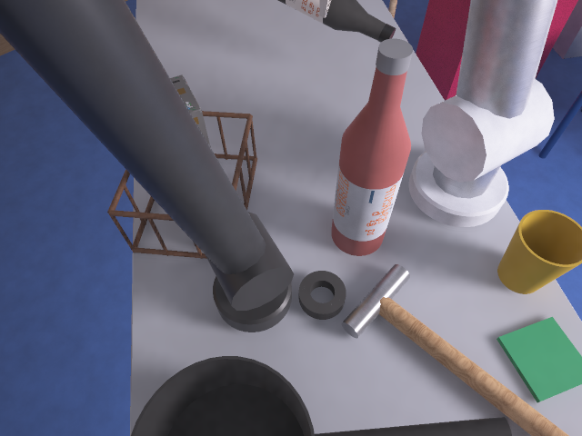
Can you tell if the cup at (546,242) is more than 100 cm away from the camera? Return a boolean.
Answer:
false
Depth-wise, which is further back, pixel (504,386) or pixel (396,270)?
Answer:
pixel (396,270)
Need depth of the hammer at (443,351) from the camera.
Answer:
49.6 cm
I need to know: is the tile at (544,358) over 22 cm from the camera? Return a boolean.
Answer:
true
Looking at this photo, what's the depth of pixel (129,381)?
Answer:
124.7 cm
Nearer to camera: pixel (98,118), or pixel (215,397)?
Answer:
pixel (98,118)
